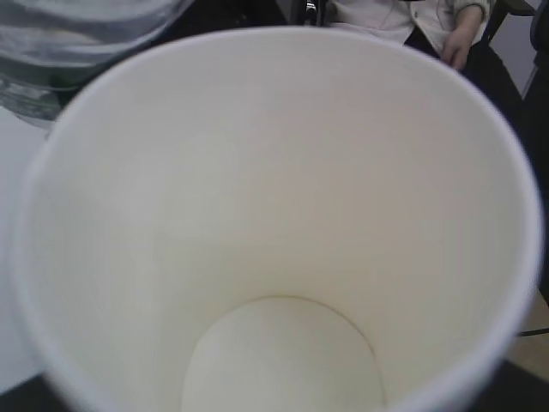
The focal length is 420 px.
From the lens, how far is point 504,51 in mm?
1304

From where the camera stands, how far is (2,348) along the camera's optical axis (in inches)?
9.83

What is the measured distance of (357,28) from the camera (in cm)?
110.0

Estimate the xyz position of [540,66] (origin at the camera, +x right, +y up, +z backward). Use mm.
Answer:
(205, 97, -328)

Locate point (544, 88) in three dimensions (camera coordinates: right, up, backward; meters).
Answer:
(0.216, 0.083, -0.342)

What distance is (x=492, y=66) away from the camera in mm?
1251

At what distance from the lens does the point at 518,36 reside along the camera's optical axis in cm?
127.8

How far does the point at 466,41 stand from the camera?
42.63 inches

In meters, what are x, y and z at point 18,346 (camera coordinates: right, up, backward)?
(-0.151, -0.091, -0.251)

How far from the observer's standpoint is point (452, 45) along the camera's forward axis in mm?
1095

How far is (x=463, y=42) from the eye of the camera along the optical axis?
3.551 feet

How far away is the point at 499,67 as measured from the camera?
1265 mm

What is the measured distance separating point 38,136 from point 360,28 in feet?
2.949
